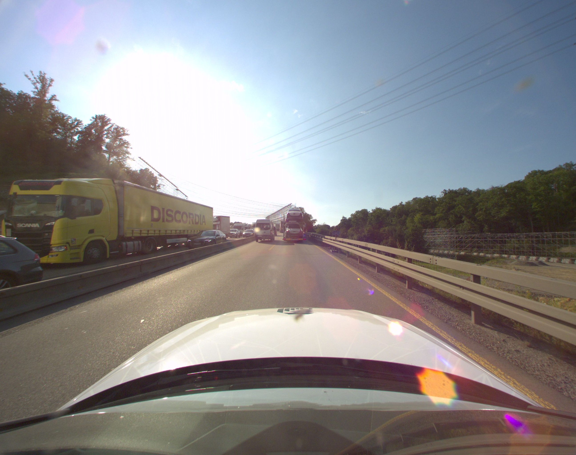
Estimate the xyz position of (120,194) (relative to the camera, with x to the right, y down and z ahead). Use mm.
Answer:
(-8876, -1606, 11163)

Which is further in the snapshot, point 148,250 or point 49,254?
point 148,250

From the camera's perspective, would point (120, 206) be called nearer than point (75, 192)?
No

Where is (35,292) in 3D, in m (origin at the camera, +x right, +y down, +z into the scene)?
(-4.99, 1.28, 4.19)

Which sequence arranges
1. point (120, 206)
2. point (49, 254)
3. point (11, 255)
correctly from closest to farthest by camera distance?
point (11, 255), point (49, 254), point (120, 206)

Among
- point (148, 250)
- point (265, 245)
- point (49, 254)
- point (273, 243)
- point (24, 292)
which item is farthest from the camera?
point (273, 243)

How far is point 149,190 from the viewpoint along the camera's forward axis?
44.1 ft

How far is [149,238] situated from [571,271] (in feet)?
248

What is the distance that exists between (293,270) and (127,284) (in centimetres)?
500

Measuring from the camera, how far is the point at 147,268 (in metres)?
7.41

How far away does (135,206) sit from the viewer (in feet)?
39.8

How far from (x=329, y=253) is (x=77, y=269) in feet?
37.7

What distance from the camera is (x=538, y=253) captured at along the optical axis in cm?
7742

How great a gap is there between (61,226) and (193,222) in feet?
36.7

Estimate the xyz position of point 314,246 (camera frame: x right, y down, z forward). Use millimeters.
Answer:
(1842, 1684, 17695)

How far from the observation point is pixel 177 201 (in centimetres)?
1683

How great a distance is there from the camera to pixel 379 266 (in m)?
7.57

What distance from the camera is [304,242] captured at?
2387 centimetres

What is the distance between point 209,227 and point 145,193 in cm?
1089

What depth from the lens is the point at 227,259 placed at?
10616 mm

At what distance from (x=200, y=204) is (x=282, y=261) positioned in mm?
14691

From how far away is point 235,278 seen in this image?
260 inches
